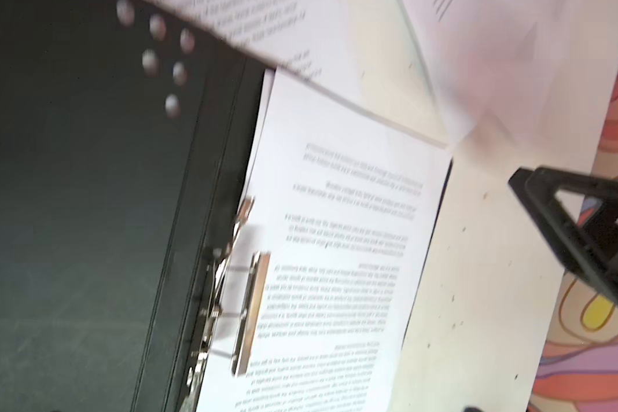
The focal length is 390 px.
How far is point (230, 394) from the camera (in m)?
0.26
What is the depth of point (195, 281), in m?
0.23
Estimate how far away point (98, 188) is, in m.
0.18
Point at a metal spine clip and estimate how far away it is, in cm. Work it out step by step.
Pixel: (218, 268)
Edge pixels: (202, 306), (257, 318)
Size in pixels = sqrt((257 - 202)^2 + (318 - 306)^2) = 56 px
Actual size ≈ 3.4 cm
Distance = focal length * actual size / size in pixels = 390 * 3.4 / 56 = 23.7 cm
